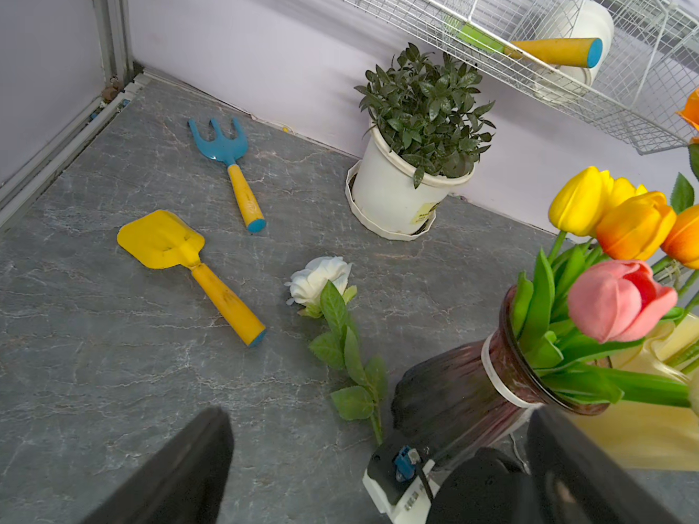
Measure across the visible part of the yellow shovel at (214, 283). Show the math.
Actual size ≈ 17.9 cm
Edge pixels: (135, 221), (258, 318)
Apparent size = sqrt((258 - 135)^2 + (318 - 221)^2) = 157 px
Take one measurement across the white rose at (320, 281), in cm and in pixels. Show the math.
Actual size ≈ 8.1 cm
Edge pixels: (288, 300), (350, 264)
Apparent size = sqrt((350 - 288)^2 + (300 - 264)^2) = 72 px
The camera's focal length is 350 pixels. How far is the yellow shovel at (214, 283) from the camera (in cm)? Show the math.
Depth = focal length * actual size / apparent size = 350 * 17.9 / 157 = 39.9 cm
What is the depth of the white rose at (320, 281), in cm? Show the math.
Depth = focal length * actual size / apparent size = 350 * 8.1 / 72 = 39.4 cm
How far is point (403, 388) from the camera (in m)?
0.392
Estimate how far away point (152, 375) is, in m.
0.339
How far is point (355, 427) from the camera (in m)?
0.382
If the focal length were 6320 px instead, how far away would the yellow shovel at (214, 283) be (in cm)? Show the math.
Depth = focal length * actual size / apparent size = 6320 * 17.9 / 157 = 720.6 cm
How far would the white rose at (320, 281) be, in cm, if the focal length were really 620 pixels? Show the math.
Depth = focal length * actual size / apparent size = 620 * 8.1 / 72 = 69.8 cm
